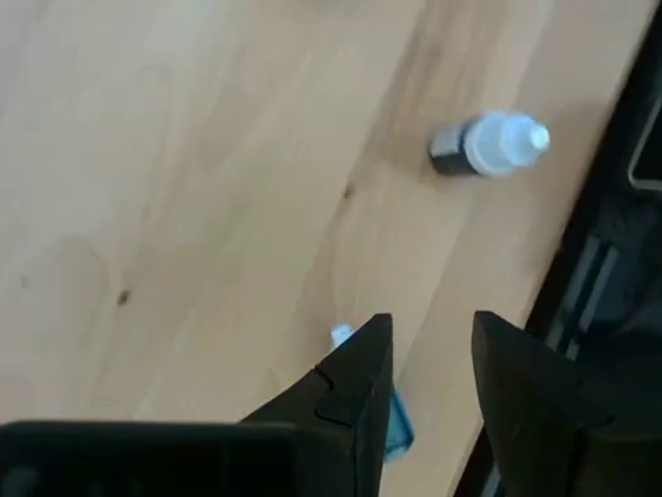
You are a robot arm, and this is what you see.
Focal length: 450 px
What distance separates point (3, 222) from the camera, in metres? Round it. 0.13 metres
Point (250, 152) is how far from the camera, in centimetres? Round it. 15 centimetres
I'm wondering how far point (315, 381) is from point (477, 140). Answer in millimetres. 95 millimetres
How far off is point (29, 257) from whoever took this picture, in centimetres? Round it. 14 centimetres
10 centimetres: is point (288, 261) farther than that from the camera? yes
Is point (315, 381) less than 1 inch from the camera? no
